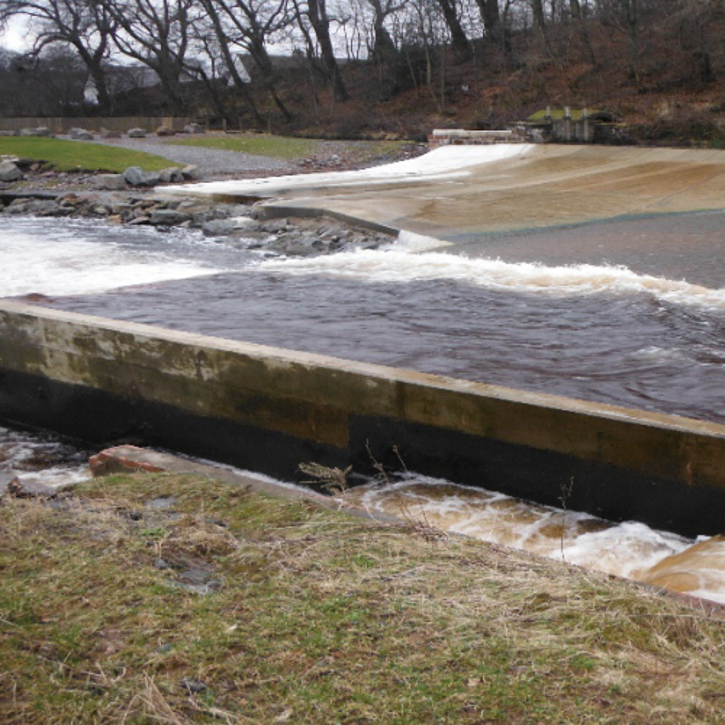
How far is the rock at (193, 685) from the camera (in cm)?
274.2
